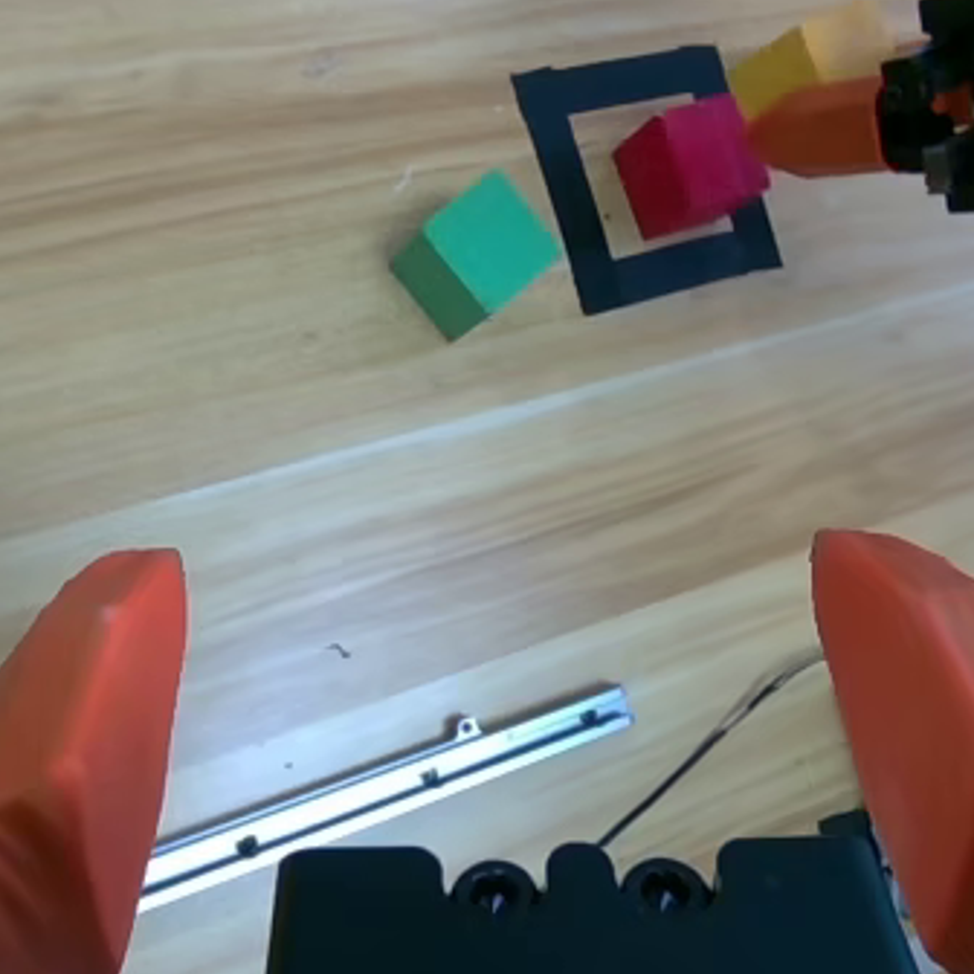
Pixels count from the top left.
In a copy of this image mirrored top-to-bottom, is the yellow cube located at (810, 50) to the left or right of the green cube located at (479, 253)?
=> right
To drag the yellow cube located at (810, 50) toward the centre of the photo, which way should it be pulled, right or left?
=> left
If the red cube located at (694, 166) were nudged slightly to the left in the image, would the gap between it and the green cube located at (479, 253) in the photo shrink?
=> yes
